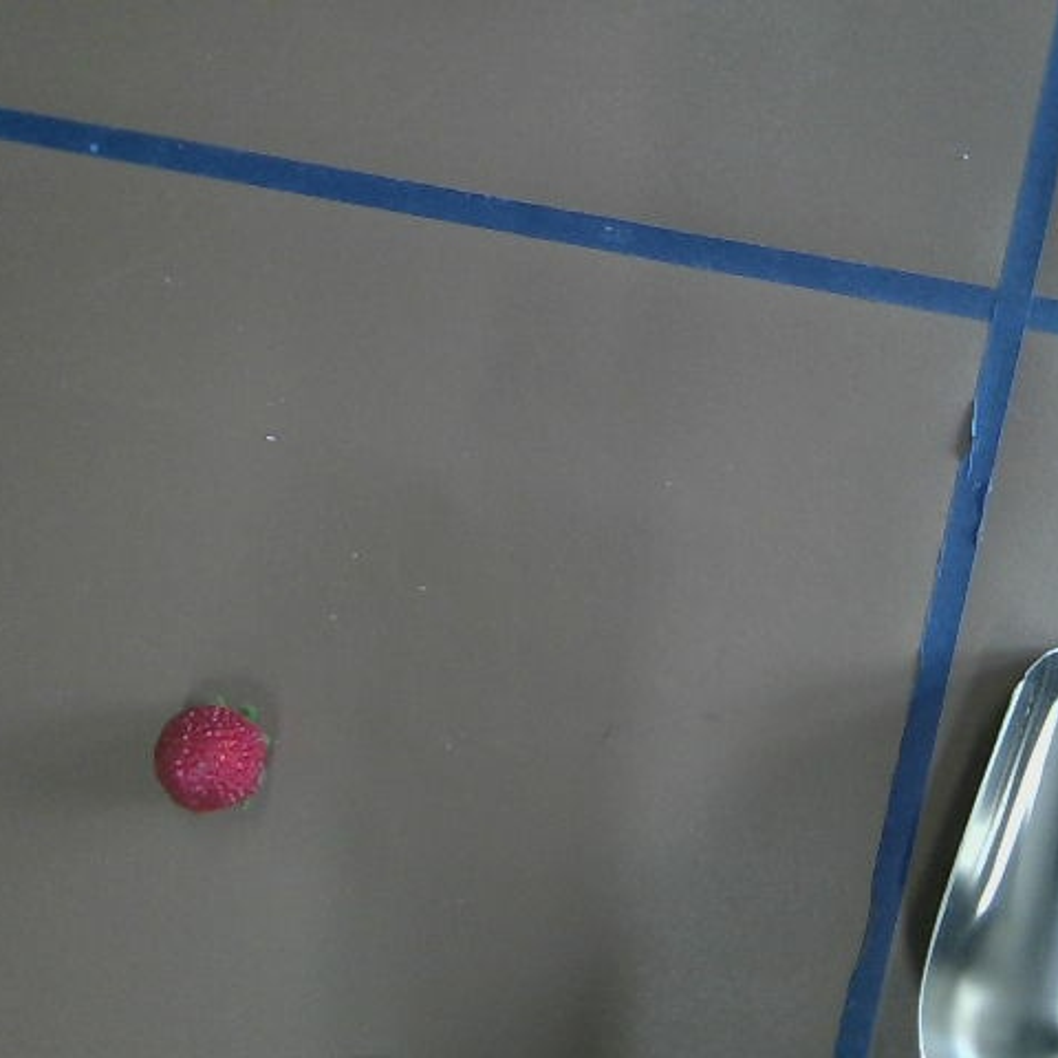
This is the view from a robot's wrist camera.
To fit around the strawberry, the fingers should spread 3 centimetres.
